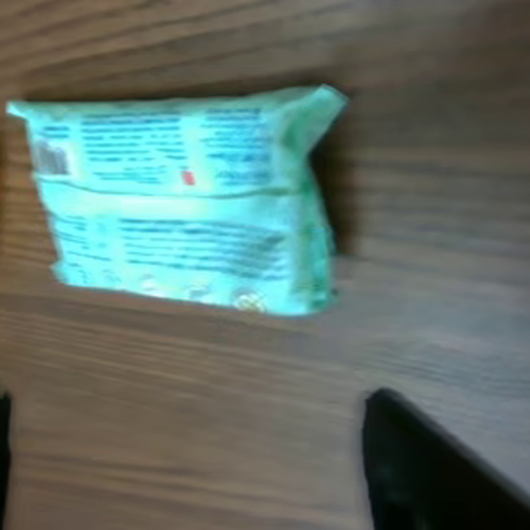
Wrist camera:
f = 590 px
Would the teal packet at (x=175, y=178) go between two walls 100 mm apart? Answer yes or no.

Yes.

The barcode at (x=49, y=155) to the teal packet at (x=175, y=178), how far?

54 mm.

